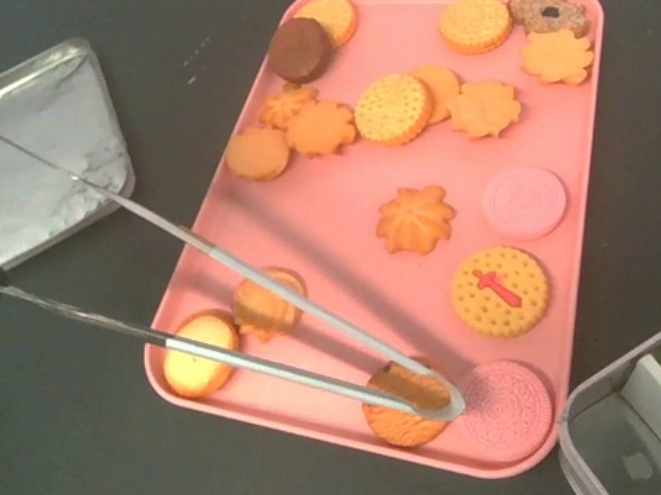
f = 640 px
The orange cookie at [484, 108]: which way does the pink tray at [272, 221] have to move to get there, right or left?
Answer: right
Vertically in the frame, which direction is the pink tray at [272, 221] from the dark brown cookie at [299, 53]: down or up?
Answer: down
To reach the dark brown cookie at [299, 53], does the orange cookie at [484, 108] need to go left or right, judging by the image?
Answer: left
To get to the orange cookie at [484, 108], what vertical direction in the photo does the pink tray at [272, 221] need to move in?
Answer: up
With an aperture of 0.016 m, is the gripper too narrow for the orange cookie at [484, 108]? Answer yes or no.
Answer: Yes.
